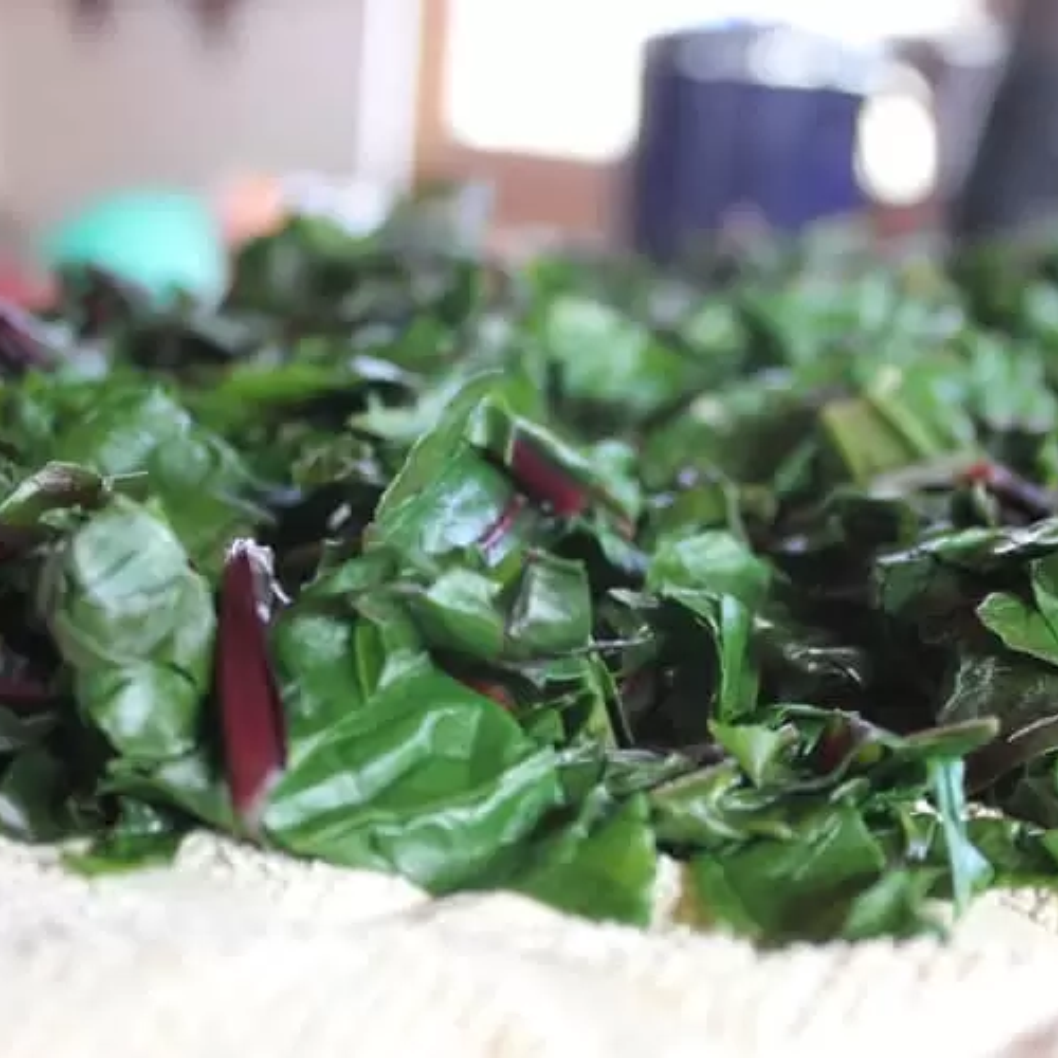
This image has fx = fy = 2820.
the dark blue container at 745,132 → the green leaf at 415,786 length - 49.8 centimetres
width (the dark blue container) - 7.8 centimetres
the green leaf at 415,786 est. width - 5.2 centimetres
